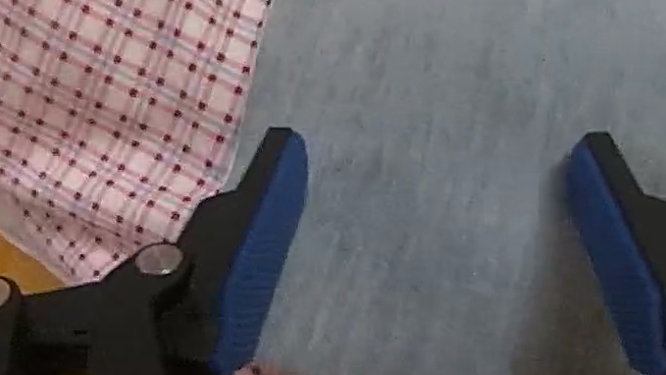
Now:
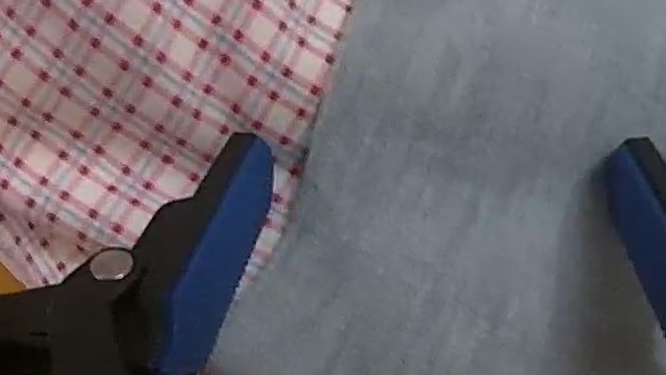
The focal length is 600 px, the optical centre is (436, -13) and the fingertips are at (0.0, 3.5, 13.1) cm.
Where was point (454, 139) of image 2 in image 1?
[357, 99]
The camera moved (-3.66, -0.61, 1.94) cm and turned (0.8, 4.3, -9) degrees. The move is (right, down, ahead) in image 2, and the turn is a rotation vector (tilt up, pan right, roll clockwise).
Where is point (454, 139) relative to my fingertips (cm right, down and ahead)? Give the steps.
In image 1: (357, 99)
Lens distortion: small
With the camera's turn undone = (357, 99) rotated by (-0.8, -4.3, 9) degrees = (293, 92)
Shift in x = 293 − 454 = -161 px
Pixels from centre = 293 − 436 = -143 px
Depth = (focal length × move right − pixels from centre × move ahead) ÷ shift = (600 × (-3.66) − (-143) × 1.94) ÷ (-161) = (-2196 − (-277.42)) ÷ (-161) = -1918.58 ÷ (-161) = 11.9 cm
Right of the camera = (x − centre x) × depth ÷ focal length = (454 − 436) × 11.9 ÷ 600 = 0.4 cm
Down from the camera = (y − centre y) × depth ÷ focal length = (139 − (-13)) × 11.9 ÷ 600 = 3.0 cm
From the fingertips = (right, down, depth) − fingertips = (0.4, 3.0, 11.9) − (0.0, 3.5, 13.1) = (0.4, -0.5, -1.2) cm
Would closing now pinch that exact spot? yes
